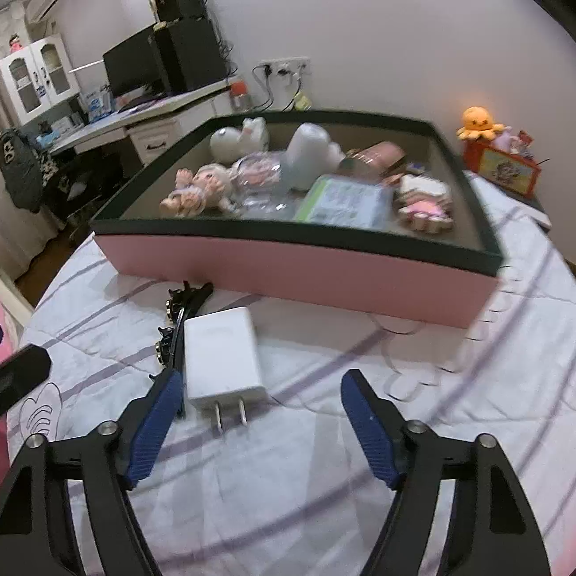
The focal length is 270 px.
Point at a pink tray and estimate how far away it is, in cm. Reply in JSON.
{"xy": [309, 270], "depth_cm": 14.3}
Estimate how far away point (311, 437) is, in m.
0.119
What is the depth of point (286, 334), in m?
0.157
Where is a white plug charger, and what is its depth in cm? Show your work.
Position in the image: (223, 355)
Edges: (209, 313), (228, 409)
Apparent size = sqrt((228 - 209)**2 + (409 - 313)**2) = 98 px
Real size ~ 5.3 cm
Depth = focal length * real size / apparent size = 270 * 5.3 / 98 = 14.6 cm
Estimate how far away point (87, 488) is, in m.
0.047
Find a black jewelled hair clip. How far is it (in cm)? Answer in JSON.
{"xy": [175, 328], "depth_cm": 16.0}
